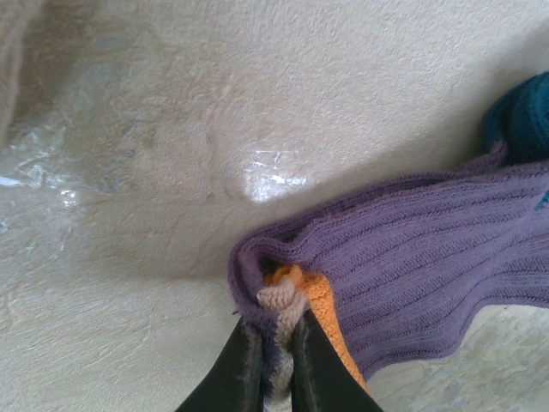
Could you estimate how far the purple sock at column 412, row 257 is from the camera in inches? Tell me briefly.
Somewhere near 4.4 inches.
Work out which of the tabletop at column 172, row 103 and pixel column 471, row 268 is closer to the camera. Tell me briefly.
The tabletop at column 172, row 103 is closer to the camera.
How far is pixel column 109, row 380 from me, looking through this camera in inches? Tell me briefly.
Somewhere near 4.4 inches.
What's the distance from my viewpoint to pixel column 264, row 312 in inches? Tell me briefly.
3.0 inches, roughly.
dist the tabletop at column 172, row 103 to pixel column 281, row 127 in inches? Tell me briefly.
I get 1.1 inches.
